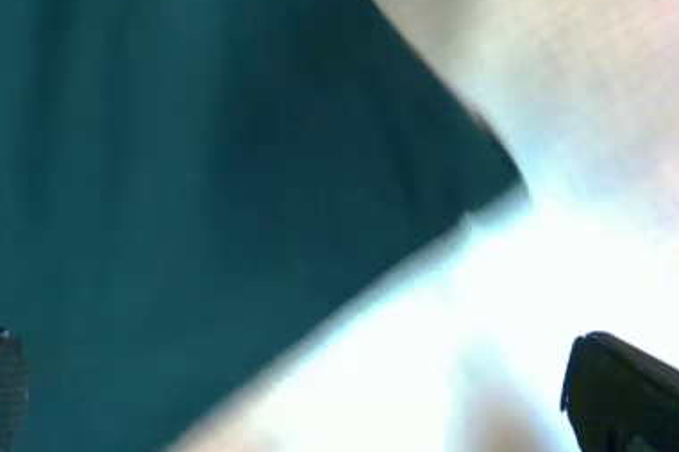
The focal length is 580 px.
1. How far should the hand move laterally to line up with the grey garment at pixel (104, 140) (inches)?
3.7 inches to the left, more or less.
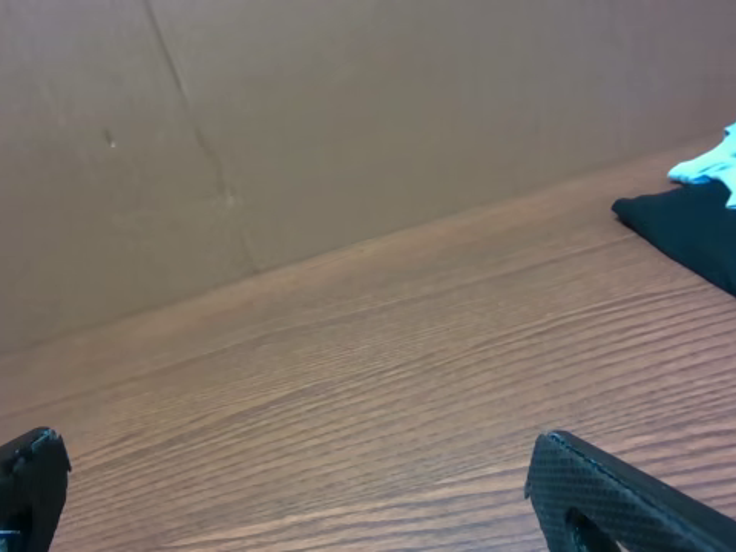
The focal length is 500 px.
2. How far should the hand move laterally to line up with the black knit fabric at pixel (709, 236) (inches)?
12.8 inches to the right, more or less.
